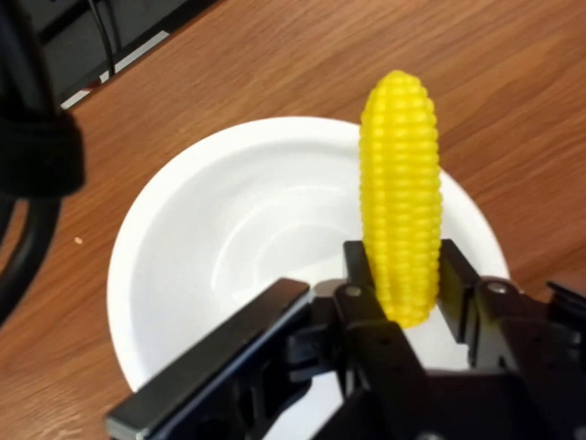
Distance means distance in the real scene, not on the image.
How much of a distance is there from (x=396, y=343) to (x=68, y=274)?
0.961 ft

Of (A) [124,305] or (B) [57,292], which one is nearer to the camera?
(A) [124,305]

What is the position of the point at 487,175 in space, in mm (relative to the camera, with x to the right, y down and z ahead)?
(120, -28, 269)

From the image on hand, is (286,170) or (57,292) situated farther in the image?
(57,292)

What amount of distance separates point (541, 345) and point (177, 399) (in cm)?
7.5

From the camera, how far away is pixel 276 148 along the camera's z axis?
0.715ft

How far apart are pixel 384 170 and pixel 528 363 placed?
0.078 metres

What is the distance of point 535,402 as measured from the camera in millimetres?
75

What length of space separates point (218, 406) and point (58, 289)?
28.6cm

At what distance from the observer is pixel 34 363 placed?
349 mm

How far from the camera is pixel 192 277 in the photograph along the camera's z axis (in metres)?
0.286

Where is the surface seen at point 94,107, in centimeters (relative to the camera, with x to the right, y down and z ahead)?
(-12.7, -7.2, 30.0)

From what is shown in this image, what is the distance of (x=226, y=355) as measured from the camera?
9.9cm

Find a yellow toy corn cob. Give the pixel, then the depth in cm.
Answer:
(400, 177), 14.6 cm

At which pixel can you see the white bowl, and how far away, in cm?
(181, 262), 27.7 cm

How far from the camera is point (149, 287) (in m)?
0.267

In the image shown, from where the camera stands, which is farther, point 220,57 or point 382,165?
point 220,57

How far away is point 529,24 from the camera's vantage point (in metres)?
0.248

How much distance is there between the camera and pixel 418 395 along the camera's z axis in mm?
77
